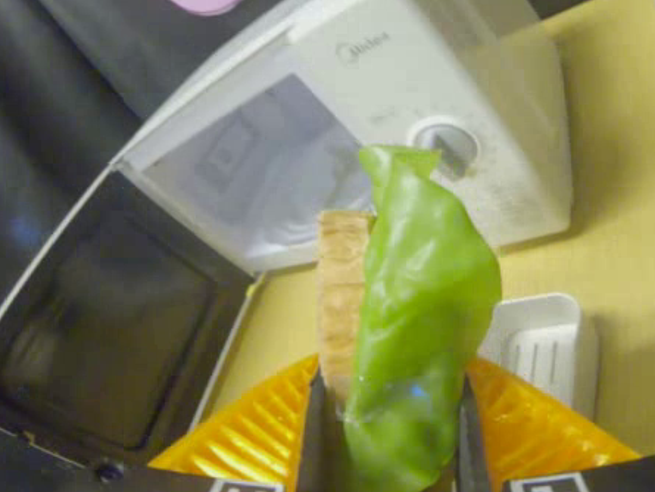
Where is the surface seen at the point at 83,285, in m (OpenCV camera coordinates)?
(-0.252, 0.056, 0.445)

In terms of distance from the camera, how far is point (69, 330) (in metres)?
0.427

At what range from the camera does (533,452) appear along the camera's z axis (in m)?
0.087

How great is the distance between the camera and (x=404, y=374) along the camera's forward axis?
10.9cm

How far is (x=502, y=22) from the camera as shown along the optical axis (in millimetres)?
304

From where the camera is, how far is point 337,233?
14.6 cm

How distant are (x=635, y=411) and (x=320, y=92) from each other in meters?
0.285

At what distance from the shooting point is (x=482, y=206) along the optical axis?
0.319 meters

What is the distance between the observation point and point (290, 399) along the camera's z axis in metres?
0.119

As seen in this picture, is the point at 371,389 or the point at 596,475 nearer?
the point at 596,475

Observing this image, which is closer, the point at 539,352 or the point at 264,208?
the point at 539,352

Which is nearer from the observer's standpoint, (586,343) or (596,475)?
(596,475)

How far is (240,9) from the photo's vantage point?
2.197 ft

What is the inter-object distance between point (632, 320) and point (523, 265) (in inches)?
4.21

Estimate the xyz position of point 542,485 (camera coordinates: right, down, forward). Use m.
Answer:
(0.035, 0.050, 0.067)

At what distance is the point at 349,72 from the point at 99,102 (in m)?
0.909

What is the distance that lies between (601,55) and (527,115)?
0.722 ft
